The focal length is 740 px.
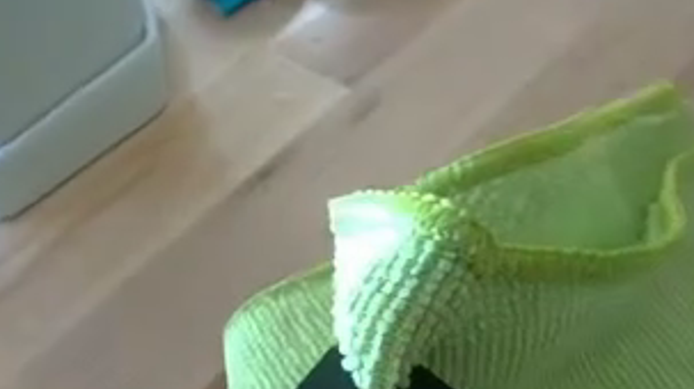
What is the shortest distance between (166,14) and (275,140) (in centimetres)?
9.0

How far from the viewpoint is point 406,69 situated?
252 mm

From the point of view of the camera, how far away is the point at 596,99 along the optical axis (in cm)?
23.0

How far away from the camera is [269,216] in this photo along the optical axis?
21.6cm

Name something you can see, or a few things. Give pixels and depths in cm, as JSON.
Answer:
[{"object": "green towel", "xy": [388, 284], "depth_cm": 9.7}]

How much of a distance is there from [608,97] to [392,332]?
0.530 ft

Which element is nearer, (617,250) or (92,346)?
(617,250)

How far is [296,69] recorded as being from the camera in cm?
25.8

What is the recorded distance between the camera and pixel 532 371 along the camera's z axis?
144 millimetres

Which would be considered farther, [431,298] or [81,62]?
[81,62]

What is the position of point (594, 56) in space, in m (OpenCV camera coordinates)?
(0.078, -0.043, 0.243)

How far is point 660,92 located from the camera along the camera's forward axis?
8.11 inches

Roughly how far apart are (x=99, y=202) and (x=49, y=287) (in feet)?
0.11

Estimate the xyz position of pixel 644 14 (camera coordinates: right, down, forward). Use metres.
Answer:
(0.097, -0.058, 0.254)

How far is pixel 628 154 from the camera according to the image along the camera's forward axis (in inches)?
7.43

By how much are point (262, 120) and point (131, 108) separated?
0.140ft

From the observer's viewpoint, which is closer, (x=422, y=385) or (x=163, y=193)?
(x=422, y=385)

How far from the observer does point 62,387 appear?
187 mm
